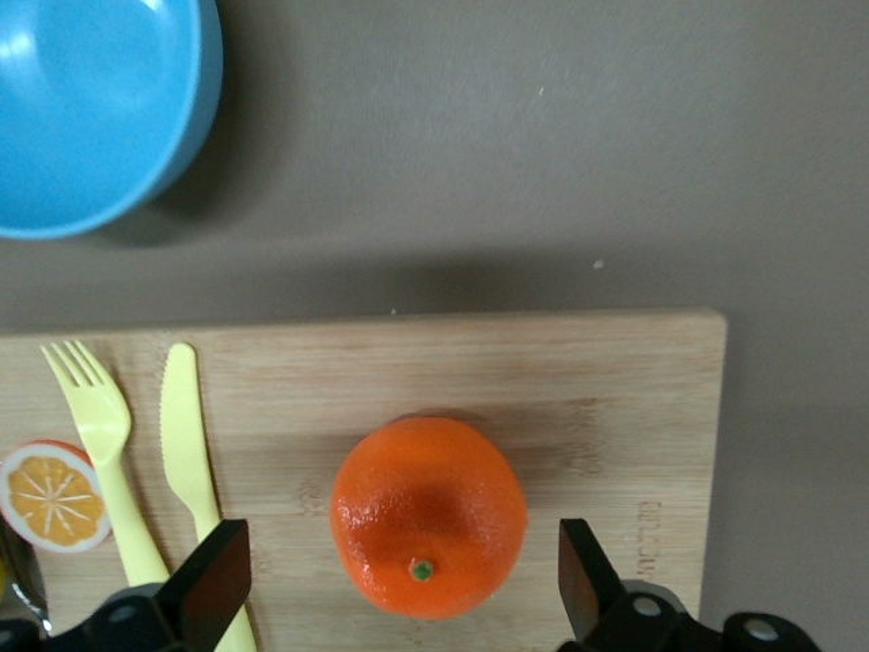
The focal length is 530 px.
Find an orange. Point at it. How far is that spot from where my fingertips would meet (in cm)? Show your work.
Where the fingertips would meet: pixel (405, 531), depth ≈ 16.4 cm
Orange: pixel (428, 516), depth ≈ 18.2 cm
Forward = object depth - fingertip depth = 18.2 - 16.4 = 1.8 cm
Right of the fingertips ≈ 0.7 cm
Down from the fingertips ≈ 0.2 cm
Straight-line distance = sqrt(forward^2 + right^2 + down^2) = sqrt(1.8^2 + 0.7^2 + 0.2^2) = 1.9 cm
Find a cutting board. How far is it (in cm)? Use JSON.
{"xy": [599, 395], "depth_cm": 22.2}
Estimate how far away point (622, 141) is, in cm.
20.7
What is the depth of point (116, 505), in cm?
24.0
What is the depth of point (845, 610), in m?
0.25
